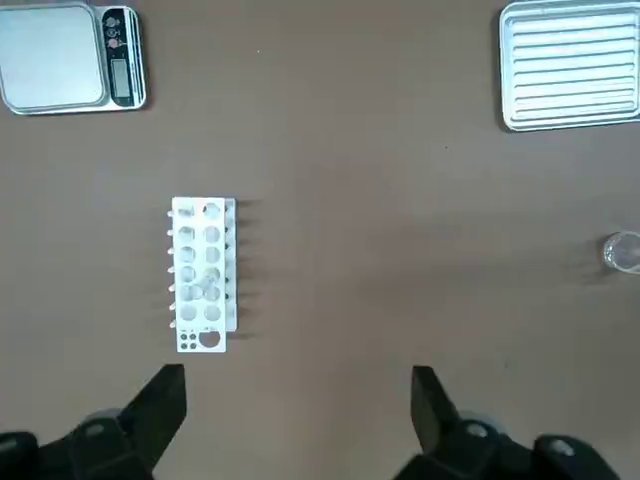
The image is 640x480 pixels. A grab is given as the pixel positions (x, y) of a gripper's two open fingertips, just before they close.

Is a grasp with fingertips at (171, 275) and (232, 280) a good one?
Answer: Yes

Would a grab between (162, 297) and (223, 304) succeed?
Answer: No

